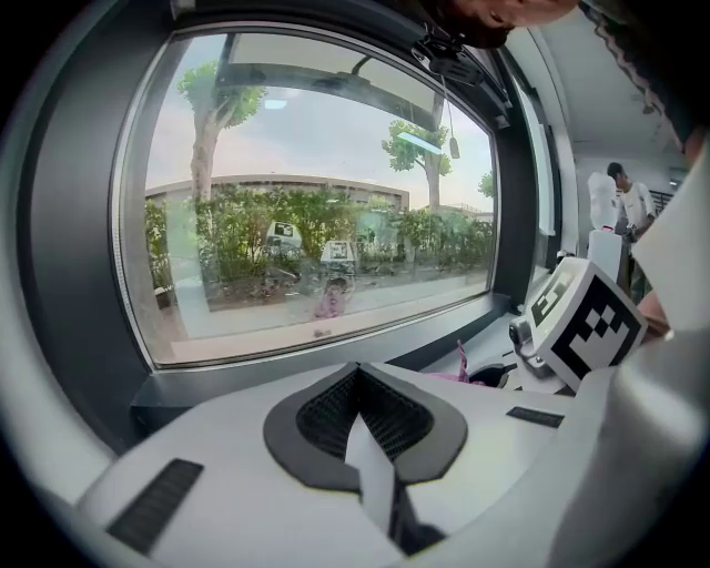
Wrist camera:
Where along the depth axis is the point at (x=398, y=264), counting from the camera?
31.4 cm
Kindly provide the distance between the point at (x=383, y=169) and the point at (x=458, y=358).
37.6 cm
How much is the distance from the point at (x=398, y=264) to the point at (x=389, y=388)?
26.5 cm
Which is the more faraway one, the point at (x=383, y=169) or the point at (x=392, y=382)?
The point at (x=383, y=169)
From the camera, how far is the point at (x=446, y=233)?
35.9 cm
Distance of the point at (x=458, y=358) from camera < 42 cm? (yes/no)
Yes
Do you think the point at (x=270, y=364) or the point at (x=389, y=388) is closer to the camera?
The point at (x=389, y=388)
